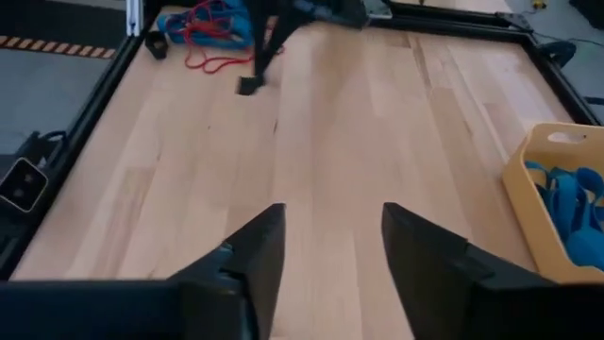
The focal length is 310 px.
How far am I from the yellow basket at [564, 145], measured at the fingertips? Roughly is fine.
Answer: 428 mm
